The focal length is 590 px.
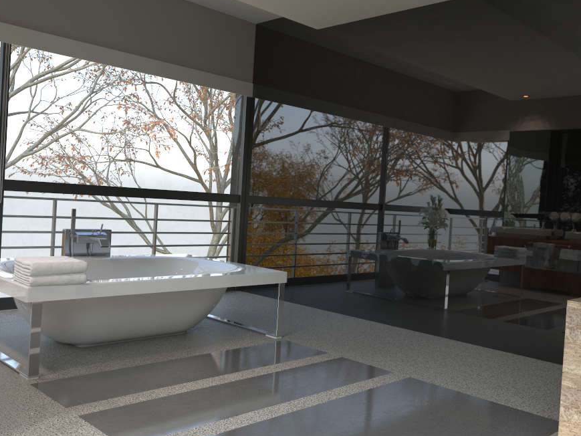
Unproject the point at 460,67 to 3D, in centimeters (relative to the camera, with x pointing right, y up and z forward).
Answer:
(139, 123, 482)

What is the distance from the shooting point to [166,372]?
3.46 metres

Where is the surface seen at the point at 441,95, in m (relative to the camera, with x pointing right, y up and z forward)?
(1.26, 1.02, 4.94)

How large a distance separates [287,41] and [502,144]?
2.70 metres

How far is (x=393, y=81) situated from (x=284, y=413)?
335 cm

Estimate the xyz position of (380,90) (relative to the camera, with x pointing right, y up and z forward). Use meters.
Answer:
(0.81, 1.16, 5.39)

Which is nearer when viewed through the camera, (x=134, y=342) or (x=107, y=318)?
(x=107, y=318)

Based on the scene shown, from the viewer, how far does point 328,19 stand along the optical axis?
5591 millimetres

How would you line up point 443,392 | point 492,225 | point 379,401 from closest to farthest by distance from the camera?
point 379,401, point 443,392, point 492,225

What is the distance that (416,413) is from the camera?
3037 millimetres

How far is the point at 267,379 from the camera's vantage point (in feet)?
11.3

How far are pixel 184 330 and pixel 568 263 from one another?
280 centimetres

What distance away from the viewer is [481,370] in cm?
395

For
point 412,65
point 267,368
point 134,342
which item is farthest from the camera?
point 412,65

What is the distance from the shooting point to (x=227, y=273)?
4.19 meters

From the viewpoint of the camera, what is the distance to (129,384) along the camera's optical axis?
3202 millimetres

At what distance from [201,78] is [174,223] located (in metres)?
2.38

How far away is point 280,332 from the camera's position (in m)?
4.51

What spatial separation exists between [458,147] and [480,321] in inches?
55.1

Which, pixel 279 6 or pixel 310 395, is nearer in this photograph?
pixel 310 395

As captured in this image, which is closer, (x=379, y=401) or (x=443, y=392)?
(x=379, y=401)

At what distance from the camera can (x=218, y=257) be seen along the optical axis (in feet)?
34.4

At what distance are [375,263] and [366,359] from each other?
1.47 m
